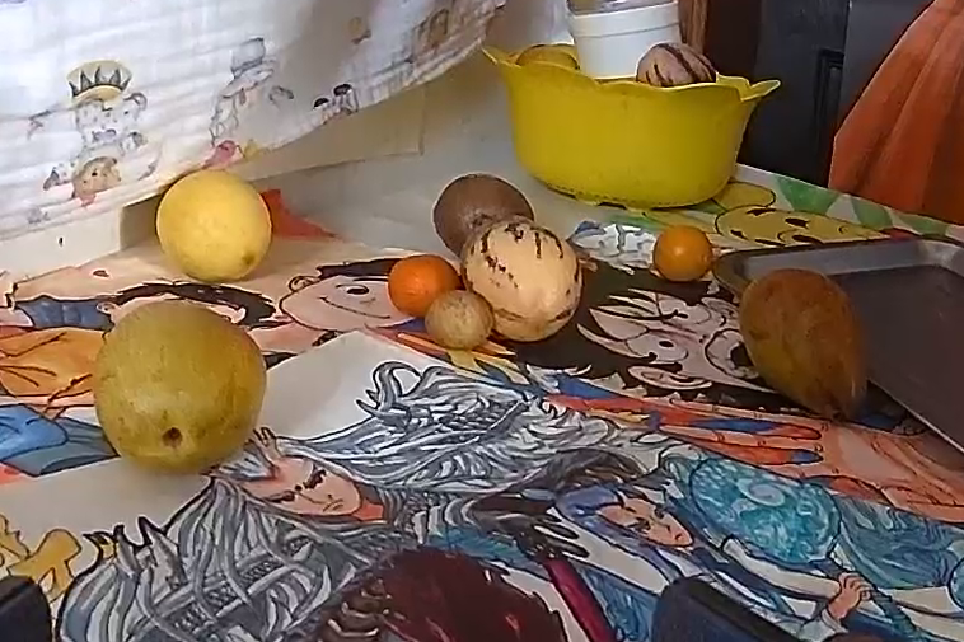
Working up from the photo's lower edge, would the lemon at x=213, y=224 be met sooner than the white jar?
Answer:
Yes
Suppose two grippers wait at opposite side edges of the image. Which one, left or right, has the shorter reach to the lemon?
Answer:
Left
Which would survive longer if the image were gradually cropped from the right: the white jar or the lemon?
Answer:
The lemon
